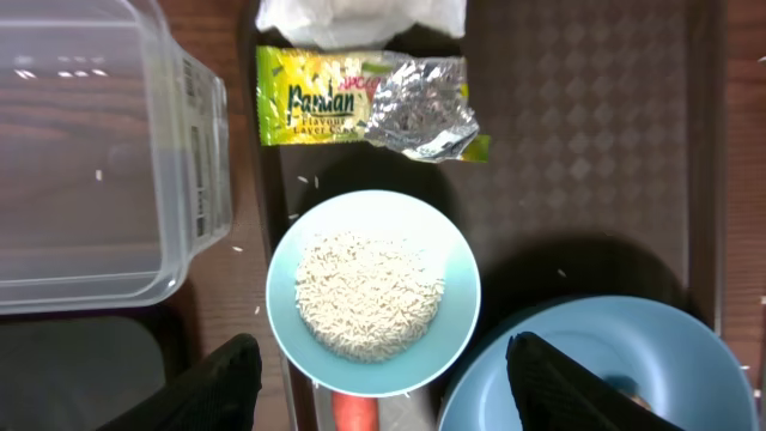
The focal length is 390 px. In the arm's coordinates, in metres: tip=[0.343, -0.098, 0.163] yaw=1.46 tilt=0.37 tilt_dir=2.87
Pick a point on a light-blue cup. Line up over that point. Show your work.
Light-blue cup: at (376, 213)
Going straight down, the gripper lands at: (369, 247)
Gap right in the picture: about 0.004 m
Gap up in the picture: about 0.023 m
Picture right, in the arm's axes = (cos(yaw), sin(yaw)) = (cos(1.46), sin(1.46)) = (0.111, 0.994)
Picture up, in the arm's axes = (-sin(yaw), cos(yaw)) = (-0.994, 0.111)
Move = gap right * picture right + gap up * picture up = 0.004 * (0.111, 0.994) + 0.023 * (-0.994, 0.111) = (-0.022, 0.007) m
Target = tip + move = (0.343, -0.098) + (-0.022, 0.007) = (0.321, -0.091) m
Distance to move = sqrt((-0.022)^2 + 0.007^2) = 0.023 m
Lined up to begin with (within 0.02 m)? 0.023 >= 0.02, so no
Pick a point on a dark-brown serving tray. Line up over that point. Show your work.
Dark-brown serving tray: at (587, 214)
Going straight down, the gripper lands at: (369, 247)
Gap right in the picture: about 0.148 m
Gap up in the picture: about 0.021 m
Picture right, in the arm's axes = (cos(yaw), sin(yaw)) = (cos(1.46), sin(1.46)) = (0.111, 0.994)
Picture up, in the arm's axes = (-sin(yaw), cos(yaw)) = (-0.994, 0.111)
Move = gap right * picture right + gap up * picture up = 0.148 * (0.111, 0.994) + 0.021 * (-0.994, 0.111) = (-0.004, 0.149) m
Target = tip + move = (0.343, -0.098) + (-0.004, 0.149) = (0.339, 0.051) m
Distance to move = sqrt((-0.004)^2 + 0.149^2) = 0.149 m
Lined up to begin with (within 0.02 m)? 0.149 >= 0.02, so no
